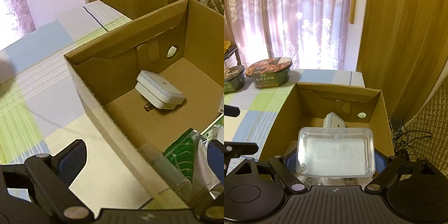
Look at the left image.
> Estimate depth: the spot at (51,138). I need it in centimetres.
approx. 36.9 cm
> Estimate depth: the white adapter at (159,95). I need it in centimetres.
approx. 31.8 cm
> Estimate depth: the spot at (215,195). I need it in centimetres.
approx. 22.2 cm
